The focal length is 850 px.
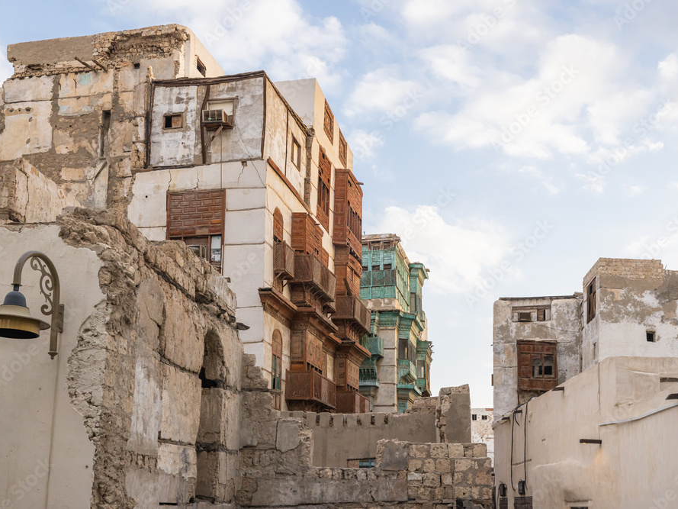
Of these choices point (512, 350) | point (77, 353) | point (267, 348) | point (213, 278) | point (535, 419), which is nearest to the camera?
point (77, 353)

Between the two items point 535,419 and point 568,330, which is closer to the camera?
point 535,419

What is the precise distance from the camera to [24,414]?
7725 millimetres

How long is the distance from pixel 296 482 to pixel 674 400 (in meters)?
5.19

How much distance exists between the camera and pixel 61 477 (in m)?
7.56

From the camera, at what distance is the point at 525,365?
33.0 meters

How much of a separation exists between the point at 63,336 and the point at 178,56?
1741 cm

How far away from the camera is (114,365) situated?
7.96 meters

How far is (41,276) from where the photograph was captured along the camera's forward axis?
7.83 meters

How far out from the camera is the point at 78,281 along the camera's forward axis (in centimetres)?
799

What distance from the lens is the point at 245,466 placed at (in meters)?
11.9

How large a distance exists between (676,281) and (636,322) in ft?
7.07

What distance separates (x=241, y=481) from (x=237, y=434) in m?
0.65

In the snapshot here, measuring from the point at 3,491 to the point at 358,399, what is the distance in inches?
808

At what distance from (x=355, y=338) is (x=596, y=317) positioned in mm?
8894

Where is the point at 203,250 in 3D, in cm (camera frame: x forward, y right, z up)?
(2246, -359, 10)

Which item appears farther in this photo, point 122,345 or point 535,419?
point 535,419

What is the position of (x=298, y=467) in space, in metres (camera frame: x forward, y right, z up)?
(12.10, -0.58, -3.03)

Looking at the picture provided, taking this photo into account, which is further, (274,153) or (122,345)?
(274,153)

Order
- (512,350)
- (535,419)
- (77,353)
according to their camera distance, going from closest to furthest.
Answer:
(77,353) → (535,419) → (512,350)

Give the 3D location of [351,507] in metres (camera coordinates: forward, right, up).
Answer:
(12.47, 0.19, -3.71)

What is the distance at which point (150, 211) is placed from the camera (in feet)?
75.6

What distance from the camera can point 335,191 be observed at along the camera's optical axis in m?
30.1
